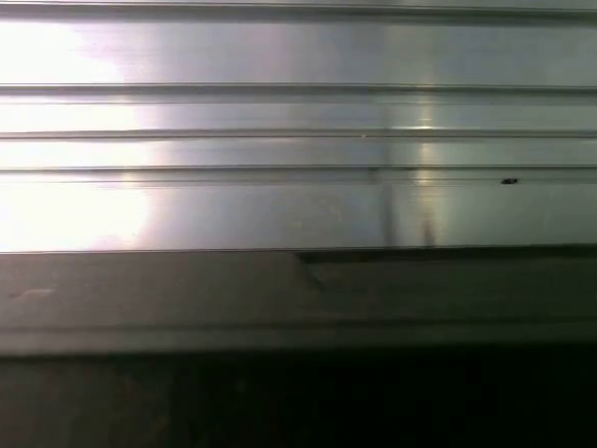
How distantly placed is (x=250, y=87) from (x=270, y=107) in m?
0.01

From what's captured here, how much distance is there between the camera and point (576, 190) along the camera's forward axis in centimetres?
21.5

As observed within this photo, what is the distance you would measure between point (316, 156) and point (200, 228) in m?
0.07

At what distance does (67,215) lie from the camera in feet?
0.68

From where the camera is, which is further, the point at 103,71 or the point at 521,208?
the point at 521,208

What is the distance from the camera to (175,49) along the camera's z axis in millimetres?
194

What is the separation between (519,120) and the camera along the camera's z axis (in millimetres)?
205

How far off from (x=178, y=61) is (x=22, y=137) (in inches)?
3.40

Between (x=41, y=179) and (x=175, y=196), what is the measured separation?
0.07 m

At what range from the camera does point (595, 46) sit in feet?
0.67

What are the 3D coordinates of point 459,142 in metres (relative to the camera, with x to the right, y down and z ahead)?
(0.083, -0.042, 0.207)

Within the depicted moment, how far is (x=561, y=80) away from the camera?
0.20 metres

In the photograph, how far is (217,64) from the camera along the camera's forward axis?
19.5 centimetres

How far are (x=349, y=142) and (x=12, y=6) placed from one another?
173mm

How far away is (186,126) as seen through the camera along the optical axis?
0.20 meters

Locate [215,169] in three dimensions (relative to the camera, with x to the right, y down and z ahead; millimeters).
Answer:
(-42, -28, 205)

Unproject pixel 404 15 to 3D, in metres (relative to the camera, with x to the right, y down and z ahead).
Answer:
(0.053, -0.103, 0.198)

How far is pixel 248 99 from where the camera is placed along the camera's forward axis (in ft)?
0.65
